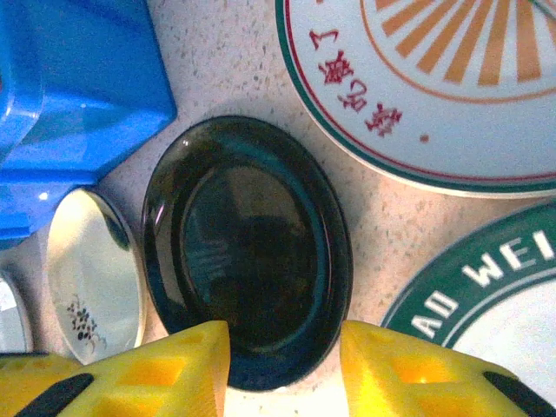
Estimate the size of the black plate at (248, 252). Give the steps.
Actual size ≈ 14.3 cm
Opposite edges: (211, 118), (283, 385)
Apparent size = √((283 − 211)² + (385 − 118)²) = 277 px
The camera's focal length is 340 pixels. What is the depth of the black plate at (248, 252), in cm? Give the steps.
Depth = focal length × actual size / apparent size = 340 × 14.3 / 277 = 17.6 cm
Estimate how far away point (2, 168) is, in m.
0.204
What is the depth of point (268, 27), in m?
0.183
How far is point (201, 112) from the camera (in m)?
0.215
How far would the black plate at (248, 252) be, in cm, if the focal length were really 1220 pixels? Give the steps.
Depth = focal length × actual size / apparent size = 1220 × 14.3 / 277 = 63.0 cm
